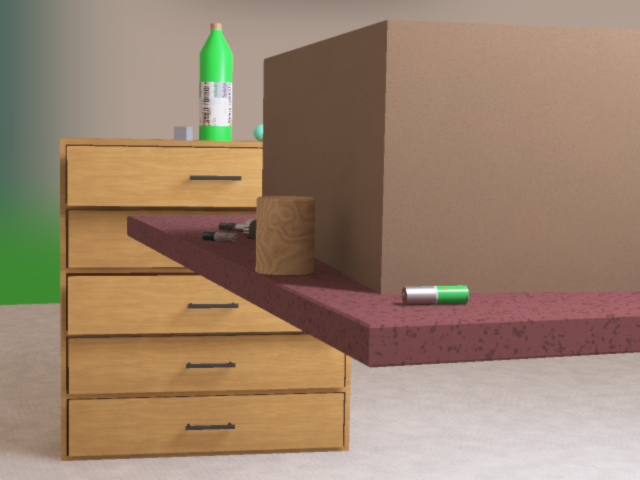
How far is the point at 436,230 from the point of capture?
938 millimetres

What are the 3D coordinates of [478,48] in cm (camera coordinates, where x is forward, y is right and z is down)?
(93.0, 12.8, -15.5)

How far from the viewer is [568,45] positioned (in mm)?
946

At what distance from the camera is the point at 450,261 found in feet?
3.094

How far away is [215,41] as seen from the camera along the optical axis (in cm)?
305.1

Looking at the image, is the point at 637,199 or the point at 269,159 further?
the point at 269,159

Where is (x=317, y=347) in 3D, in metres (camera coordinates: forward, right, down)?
(3.061, -0.007, 0.286)

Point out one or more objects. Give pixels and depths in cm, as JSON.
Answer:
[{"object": "battery", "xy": [434, 295], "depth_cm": 87.5}]

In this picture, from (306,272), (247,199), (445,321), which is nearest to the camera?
(445,321)

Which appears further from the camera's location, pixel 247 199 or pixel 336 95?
pixel 247 199

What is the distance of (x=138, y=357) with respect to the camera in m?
2.974

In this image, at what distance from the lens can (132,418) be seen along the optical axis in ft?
9.801

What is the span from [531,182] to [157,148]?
6.539 ft

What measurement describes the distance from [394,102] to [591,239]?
0.680 feet

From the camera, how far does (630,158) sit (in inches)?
38.10

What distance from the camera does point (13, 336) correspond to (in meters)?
4.675

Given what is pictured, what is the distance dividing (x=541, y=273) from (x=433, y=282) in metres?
0.095

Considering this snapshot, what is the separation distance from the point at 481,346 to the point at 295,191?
1.665 ft
